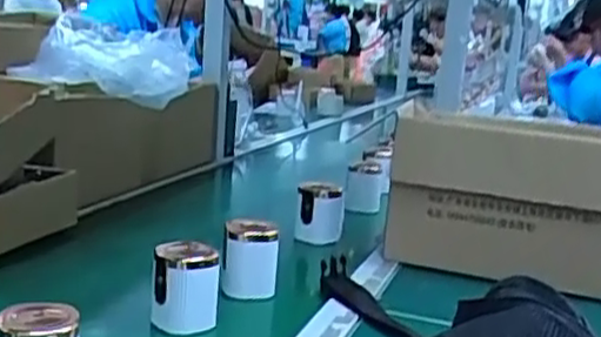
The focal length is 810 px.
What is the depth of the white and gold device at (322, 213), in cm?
104.9
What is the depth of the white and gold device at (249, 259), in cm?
81.7
